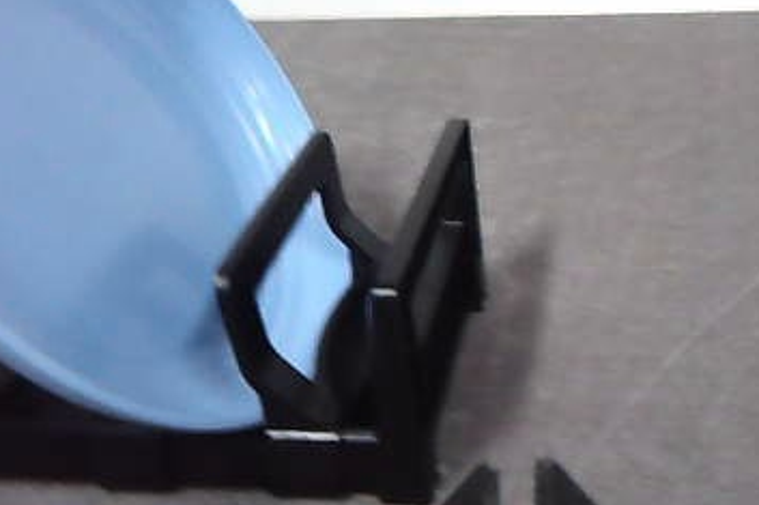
Question: Give the along-axis distance from the fingertip plane to the blue plate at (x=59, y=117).
Answer: about 208mm

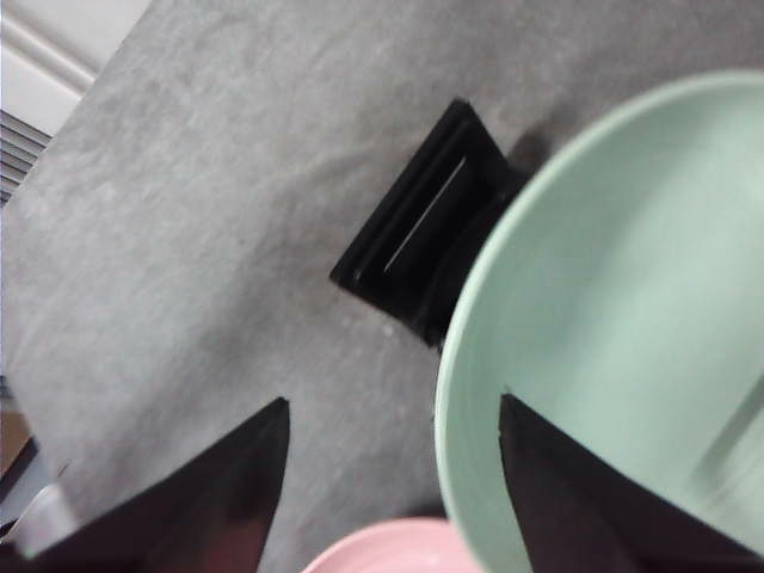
Question: Give the along-axis distance from the fingertip plane to the pink plate at (x=414, y=543).
Answer: about 110mm

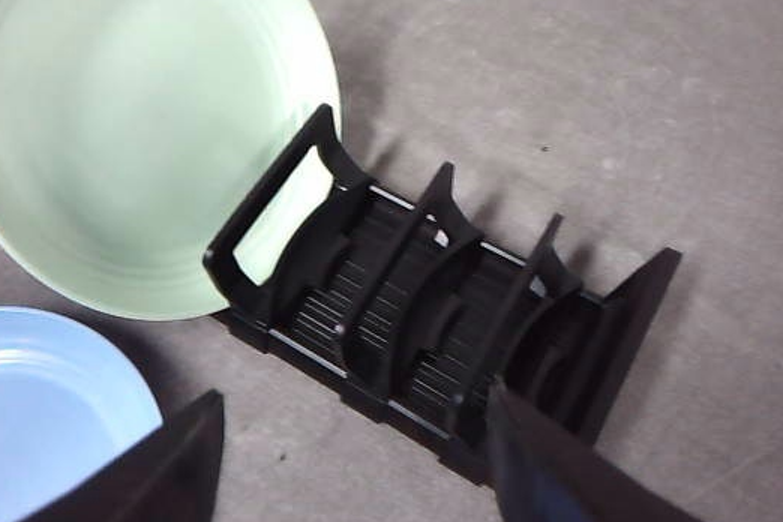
Question: Give the along-axis distance from the fingertip plane to the green plate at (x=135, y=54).
Answer: about 239mm

